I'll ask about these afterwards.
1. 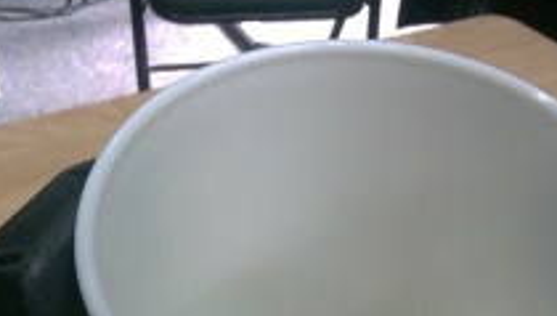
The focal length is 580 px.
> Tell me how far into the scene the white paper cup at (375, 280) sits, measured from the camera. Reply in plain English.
The scene depth at the white paper cup at (375, 280) is 11.1 cm.
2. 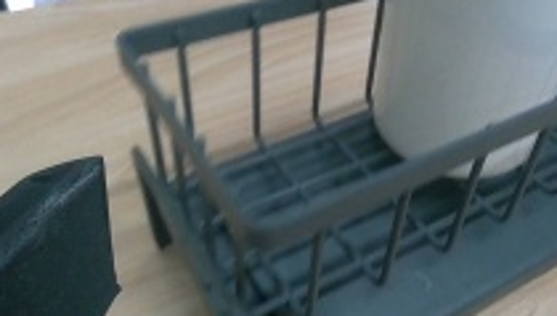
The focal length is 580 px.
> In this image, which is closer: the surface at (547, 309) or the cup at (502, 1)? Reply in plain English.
Comparing the surface at (547, 309) and the cup at (502, 1), the smaller distance from the camera belongs to the cup at (502, 1).
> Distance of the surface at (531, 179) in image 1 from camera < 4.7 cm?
Nope.
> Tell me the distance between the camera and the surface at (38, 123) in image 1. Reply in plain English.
The distance from the camera to the surface at (38, 123) in image 1 is 35.0 cm.
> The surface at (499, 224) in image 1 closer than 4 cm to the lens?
Nope.
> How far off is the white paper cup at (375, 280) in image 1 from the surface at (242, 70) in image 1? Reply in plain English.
A string stretched from the surface at (242, 70) in image 1 to the white paper cup at (375, 280) in image 1 would measure 5.1 cm.
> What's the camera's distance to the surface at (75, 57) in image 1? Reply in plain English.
From the lens, the surface at (75, 57) in image 1 is about 159.4 cm away.
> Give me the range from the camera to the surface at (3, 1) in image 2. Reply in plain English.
The surface at (3, 1) in image 2 is at a depth of 162.2 cm.
